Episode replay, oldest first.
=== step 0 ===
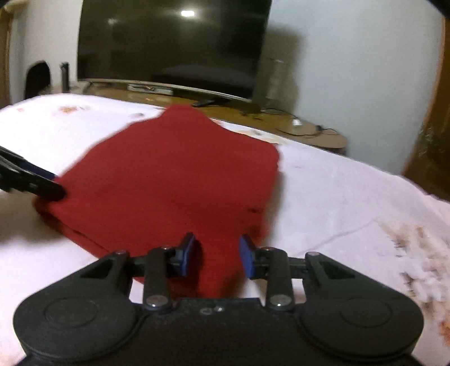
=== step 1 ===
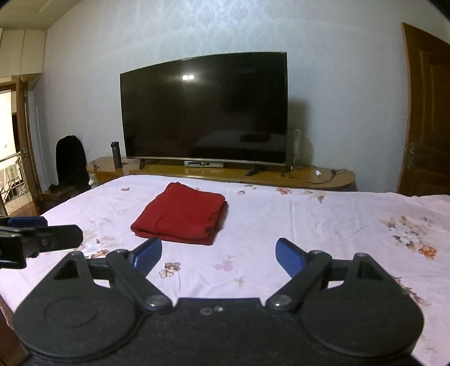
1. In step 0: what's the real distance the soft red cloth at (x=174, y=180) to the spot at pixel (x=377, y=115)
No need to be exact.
Around 125 centimetres.
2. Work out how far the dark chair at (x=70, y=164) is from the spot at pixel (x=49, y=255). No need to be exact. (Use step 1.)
Estimated: 230 centimetres.
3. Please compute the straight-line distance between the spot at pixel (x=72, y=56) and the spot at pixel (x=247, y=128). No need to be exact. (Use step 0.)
approx 200 centimetres
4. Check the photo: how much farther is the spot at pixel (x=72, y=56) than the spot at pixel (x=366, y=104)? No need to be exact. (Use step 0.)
Approximately 39 centimetres.
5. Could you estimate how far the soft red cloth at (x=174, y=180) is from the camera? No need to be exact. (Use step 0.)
20 centimetres, roughly.
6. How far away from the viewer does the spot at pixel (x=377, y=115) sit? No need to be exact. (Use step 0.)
Its depth is about 88 centimetres.
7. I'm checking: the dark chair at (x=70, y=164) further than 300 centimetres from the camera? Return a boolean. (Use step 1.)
False
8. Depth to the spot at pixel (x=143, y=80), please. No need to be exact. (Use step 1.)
The depth is 130 centimetres.
